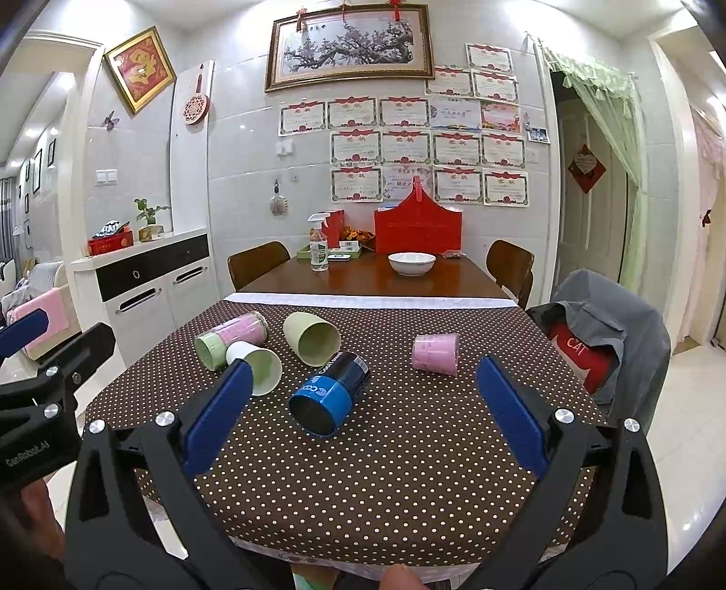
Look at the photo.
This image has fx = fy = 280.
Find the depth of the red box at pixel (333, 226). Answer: 137.0 cm
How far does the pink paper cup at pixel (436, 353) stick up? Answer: 6.3 cm
